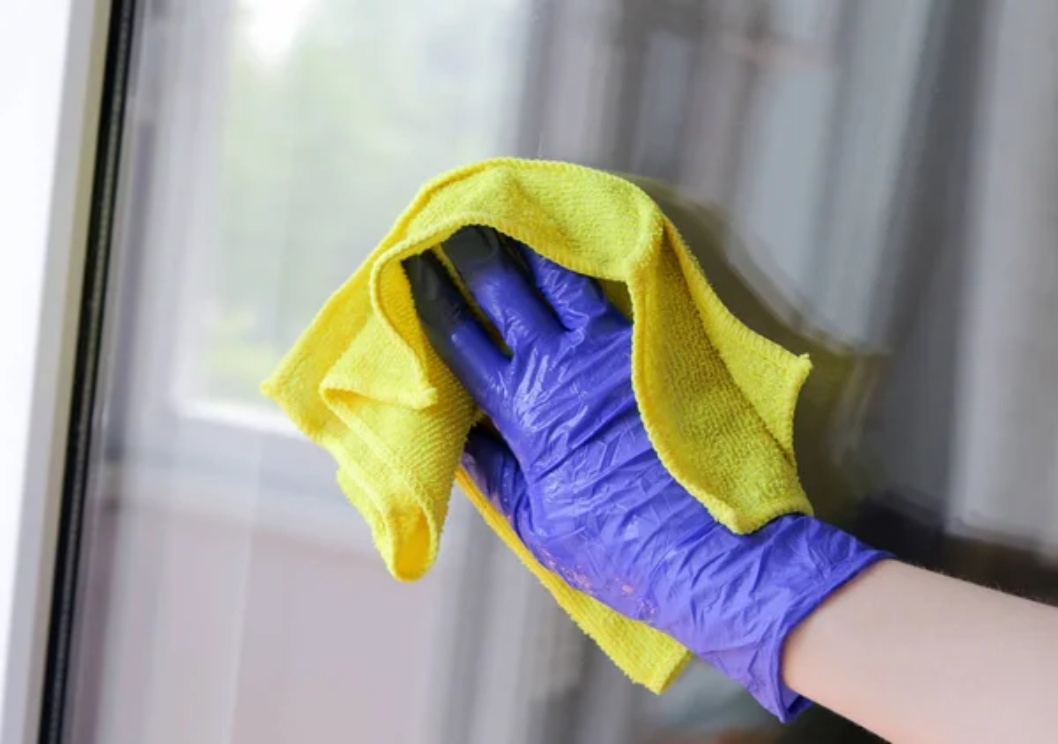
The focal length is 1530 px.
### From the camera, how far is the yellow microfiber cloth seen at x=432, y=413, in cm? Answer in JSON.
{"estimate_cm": 65.4}

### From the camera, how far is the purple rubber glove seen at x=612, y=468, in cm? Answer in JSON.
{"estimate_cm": 62.6}

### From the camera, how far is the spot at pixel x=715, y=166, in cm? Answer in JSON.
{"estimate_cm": 64.7}

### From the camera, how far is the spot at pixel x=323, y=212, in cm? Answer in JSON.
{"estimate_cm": 79.4}

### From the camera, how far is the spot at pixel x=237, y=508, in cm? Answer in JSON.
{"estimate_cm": 84.7}

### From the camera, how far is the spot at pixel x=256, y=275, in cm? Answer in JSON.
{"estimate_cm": 83.2}

